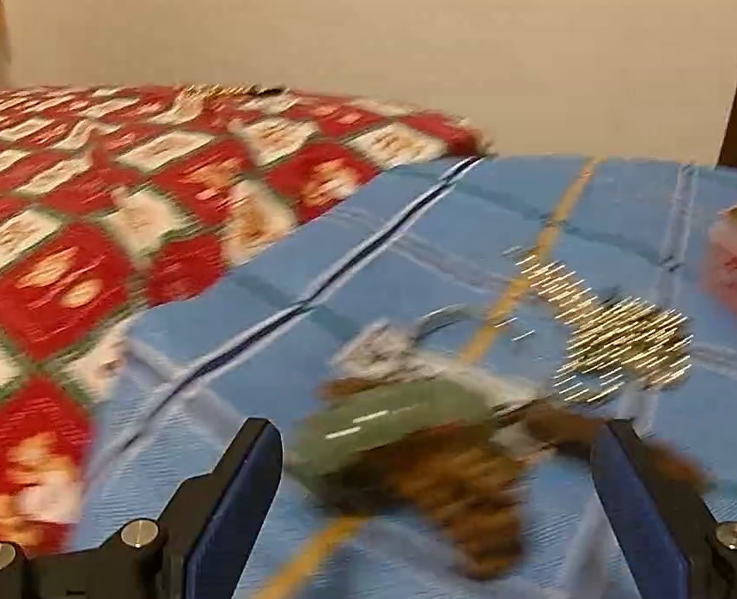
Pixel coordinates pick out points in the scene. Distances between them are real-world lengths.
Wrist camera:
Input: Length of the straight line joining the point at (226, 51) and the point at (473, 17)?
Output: It's about 0.85 meters.
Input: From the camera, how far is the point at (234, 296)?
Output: The point at (234, 296) sits about 0.25 meters away.
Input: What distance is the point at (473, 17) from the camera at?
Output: It's 1.24 meters away.
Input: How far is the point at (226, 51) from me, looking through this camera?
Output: Approximately 1.61 meters.
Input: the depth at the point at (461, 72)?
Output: The depth is 1.35 meters.
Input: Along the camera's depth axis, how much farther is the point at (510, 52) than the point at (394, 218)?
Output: 0.93 meters, approximately.
